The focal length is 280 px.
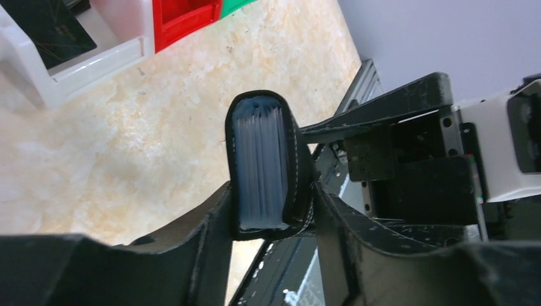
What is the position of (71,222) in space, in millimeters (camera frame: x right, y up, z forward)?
(-197, -67, 264)

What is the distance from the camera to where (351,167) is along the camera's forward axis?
23.9 centimetres

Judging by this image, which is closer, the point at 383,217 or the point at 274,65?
the point at 383,217

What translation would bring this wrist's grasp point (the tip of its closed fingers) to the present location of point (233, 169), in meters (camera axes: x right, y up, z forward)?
(-0.020, 0.011, -0.015)

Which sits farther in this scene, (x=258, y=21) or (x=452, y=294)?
(x=258, y=21)

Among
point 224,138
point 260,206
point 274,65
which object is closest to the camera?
point 260,206

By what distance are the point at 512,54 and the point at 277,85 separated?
63.4 centimetres

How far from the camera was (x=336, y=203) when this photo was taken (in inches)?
4.47

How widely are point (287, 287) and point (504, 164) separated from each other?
419 mm

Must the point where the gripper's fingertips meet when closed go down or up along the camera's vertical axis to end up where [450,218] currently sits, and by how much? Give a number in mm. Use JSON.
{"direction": "down", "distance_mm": 21}

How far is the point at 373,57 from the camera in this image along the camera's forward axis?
868 mm

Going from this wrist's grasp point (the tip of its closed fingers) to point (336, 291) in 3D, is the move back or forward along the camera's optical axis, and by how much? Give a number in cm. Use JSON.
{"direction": "back", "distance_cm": 5.8}

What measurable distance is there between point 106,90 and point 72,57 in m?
0.05

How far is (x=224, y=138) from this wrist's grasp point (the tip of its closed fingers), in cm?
27.7

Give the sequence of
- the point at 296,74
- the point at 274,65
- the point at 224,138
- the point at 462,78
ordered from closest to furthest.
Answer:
1. the point at 224,138
2. the point at 274,65
3. the point at 296,74
4. the point at 462,78

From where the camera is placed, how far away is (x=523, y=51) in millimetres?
677

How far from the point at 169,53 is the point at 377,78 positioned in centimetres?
73.5

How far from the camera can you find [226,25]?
1.417ft

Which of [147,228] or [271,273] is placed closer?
[147,228]

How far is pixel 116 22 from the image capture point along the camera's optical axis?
11.42 inches

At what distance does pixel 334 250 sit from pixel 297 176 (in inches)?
1.73

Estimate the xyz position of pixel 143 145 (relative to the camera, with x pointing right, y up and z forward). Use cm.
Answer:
(-15.4, 0.9, 32.2)

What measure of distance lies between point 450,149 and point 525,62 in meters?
0.77

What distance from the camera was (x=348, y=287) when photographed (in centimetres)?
7.6

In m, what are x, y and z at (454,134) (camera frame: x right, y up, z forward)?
(0.112, 0.011, 0.170)

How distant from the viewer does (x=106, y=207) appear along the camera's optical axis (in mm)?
288

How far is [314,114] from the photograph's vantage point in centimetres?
60.8
